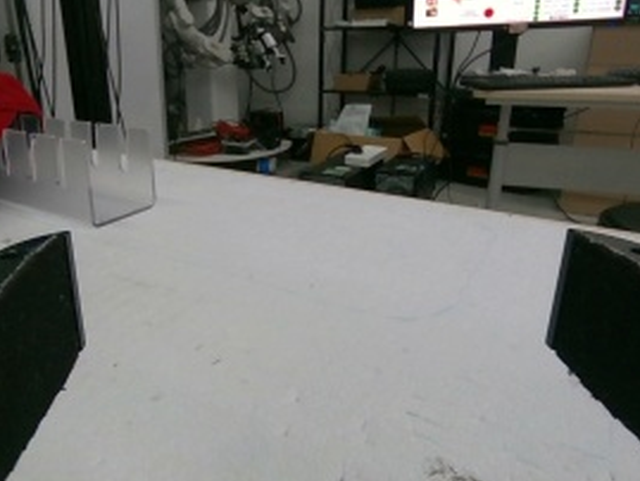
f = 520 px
How far is point 379,127 from where the picture was taken, in meters? Digits only.
2.95
From where the camera stands, is point 600,127 or point 503,334 closer?
point 503,334
How far is point 312,67 from me, looking through this camera, in meters? Digits only.
3.56
Distance between point 312,67 and point 360,165 please
Report lengths in meters. Digits only.
2.01
In the actual world, point 503,334 is how far from point 379,127, in meters? Digits only.
2.79
is point 270,315 behind point 360,165 depth-wise
Yes or no?
No.
